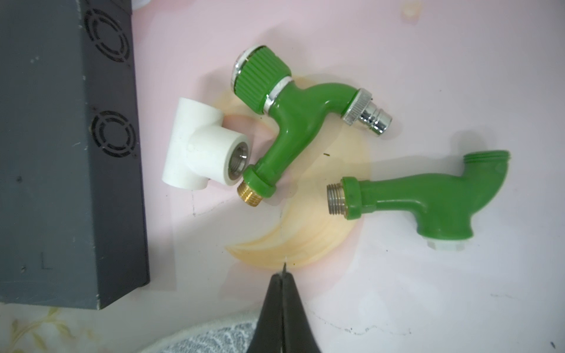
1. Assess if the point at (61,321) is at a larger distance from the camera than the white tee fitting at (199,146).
Yes.
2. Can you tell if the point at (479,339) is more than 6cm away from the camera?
Yes.
